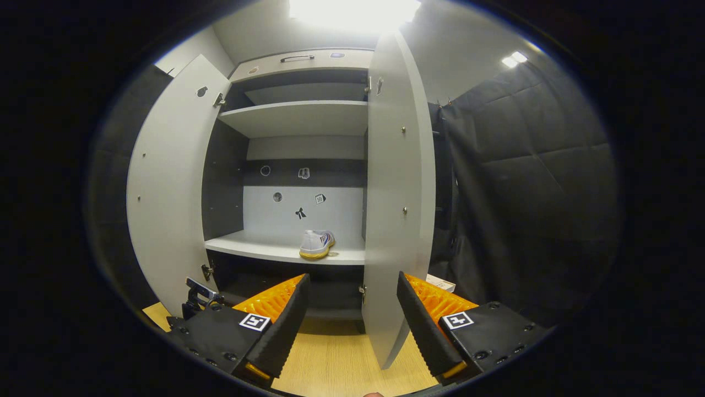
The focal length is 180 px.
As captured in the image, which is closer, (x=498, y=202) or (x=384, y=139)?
(x=384, y=139)

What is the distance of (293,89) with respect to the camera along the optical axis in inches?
19.62

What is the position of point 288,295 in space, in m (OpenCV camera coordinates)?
(-0.046, 0.075, 0.103)

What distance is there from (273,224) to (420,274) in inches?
25.80

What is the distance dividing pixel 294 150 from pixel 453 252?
3.774ft

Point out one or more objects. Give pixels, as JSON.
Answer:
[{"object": "small white box", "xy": [440, 283]}]

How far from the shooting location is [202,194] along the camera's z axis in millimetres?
375

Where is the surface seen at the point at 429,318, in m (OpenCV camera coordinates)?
(0.042, 0.073, 0.071)

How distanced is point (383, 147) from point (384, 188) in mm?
79

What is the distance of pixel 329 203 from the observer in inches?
27.38

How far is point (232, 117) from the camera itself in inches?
16.04

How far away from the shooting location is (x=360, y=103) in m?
0.419

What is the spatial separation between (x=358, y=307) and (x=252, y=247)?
35.9 centimetres

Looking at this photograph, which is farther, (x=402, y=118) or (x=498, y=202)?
(x=498, y=202)

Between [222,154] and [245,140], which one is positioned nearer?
[222,154]

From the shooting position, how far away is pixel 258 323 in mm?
58

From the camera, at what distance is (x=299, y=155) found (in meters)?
0.677

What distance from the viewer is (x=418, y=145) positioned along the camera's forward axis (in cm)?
15.2
